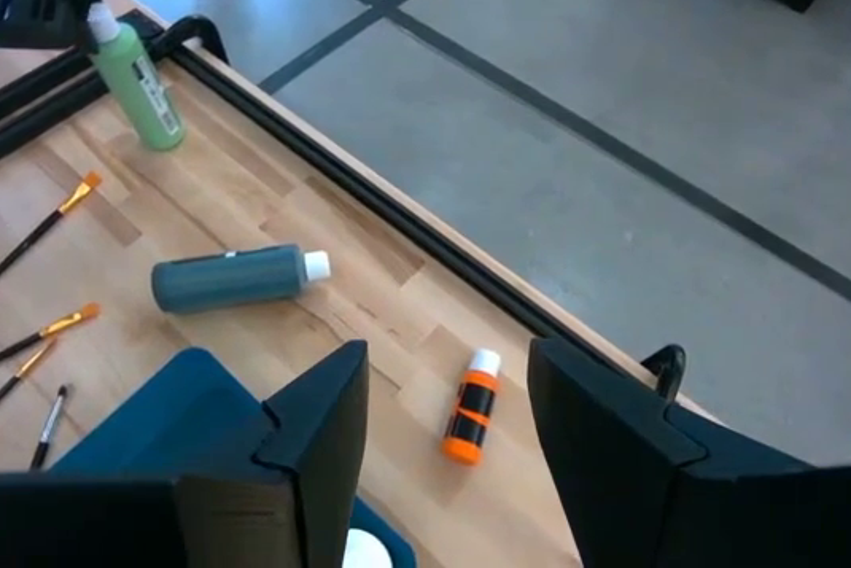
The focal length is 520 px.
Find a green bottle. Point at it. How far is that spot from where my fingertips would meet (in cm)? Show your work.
Where the fingertips would meet: at (461, 365), depth ≈ 10.9 cm
Green bottle: at (140, 88), depth ≈ 52.9 cm
Forward = object depth − fingertip depth = 52.9 − 10.9 = 42.0 cm
Right of the fingertips ≈ -28.9 cm
Down from the fingertips ≈ -21.2 cm
Straight-line distance = √(forward² + right² + down²) = √(42.0² + (-28.9)² + (-21.2)²) = 55.2 cm
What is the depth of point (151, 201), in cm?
57.0
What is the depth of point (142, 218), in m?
0.56
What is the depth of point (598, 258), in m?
1.55
